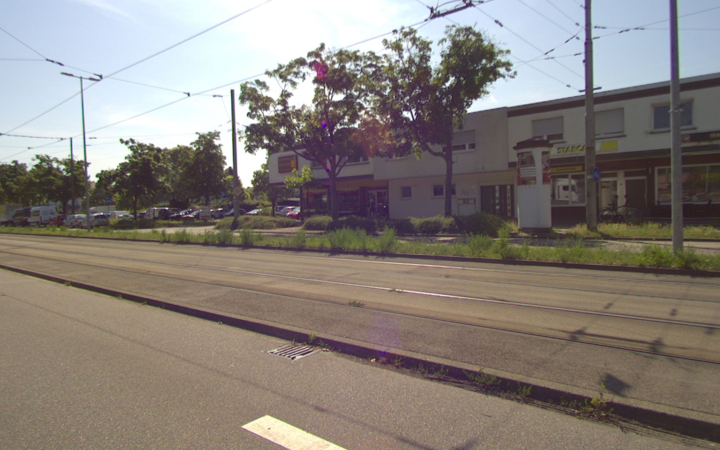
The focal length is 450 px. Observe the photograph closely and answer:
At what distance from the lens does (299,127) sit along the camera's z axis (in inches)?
1030

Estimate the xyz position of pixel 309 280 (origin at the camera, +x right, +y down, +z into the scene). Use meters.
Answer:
(-1.05, 1.10, 9.11)

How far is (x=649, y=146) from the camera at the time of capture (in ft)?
78.1

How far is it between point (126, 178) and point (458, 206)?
34.4m

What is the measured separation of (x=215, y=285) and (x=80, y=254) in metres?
11.6

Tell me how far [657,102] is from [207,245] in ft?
75.2

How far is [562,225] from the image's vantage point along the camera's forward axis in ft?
81.2

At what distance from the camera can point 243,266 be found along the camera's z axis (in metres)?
11.6

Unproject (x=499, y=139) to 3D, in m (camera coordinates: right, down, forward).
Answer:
(8.56, -5.12, 28.14)

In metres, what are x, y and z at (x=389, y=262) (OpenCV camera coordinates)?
(0.75, 0.94, 11.82)

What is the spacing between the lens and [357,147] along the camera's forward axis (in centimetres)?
2614

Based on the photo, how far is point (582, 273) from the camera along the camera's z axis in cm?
931

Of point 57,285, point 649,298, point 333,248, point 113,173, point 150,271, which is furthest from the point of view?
point 113,173

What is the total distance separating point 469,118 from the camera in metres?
29.2

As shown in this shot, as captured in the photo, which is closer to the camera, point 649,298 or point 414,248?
point 649,298

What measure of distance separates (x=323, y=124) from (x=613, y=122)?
50.8ft

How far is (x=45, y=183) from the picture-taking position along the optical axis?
56125mm

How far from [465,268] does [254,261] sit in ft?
19.8

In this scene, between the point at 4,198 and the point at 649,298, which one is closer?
the point at 649,298

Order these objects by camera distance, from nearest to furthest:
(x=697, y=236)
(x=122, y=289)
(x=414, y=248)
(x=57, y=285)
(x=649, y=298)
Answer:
(x=649, y=298) → (x=122, y=289) → (x=57, y=285) → (x=414, y=248) → (x=697, y=236)

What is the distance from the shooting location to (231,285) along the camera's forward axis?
888cm

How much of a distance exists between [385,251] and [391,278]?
370 cm

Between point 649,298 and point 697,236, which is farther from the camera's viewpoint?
point 697,236
